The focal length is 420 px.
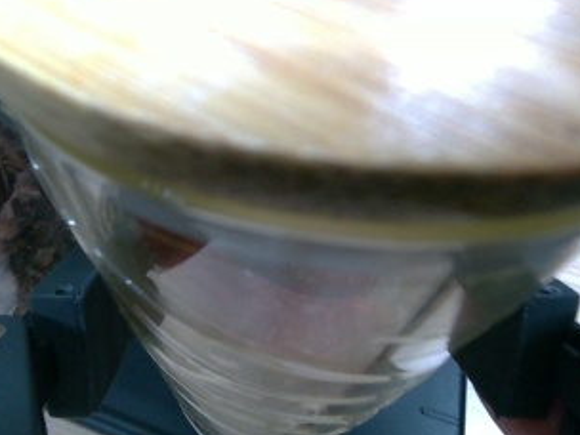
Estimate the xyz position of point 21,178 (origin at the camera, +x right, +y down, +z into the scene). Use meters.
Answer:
(-0.078, -0.011, 0.113)

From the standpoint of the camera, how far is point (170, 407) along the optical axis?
0.17 meters

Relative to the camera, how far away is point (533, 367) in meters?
0.07

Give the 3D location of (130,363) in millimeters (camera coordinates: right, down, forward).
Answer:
(-72, 66, 180)

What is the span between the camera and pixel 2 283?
0.13 m

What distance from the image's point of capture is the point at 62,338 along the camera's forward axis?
0.210ft

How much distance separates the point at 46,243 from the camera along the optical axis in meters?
0.14

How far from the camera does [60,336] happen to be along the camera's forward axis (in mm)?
64

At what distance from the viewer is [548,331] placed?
0.07m

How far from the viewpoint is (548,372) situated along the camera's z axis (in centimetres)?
7.5

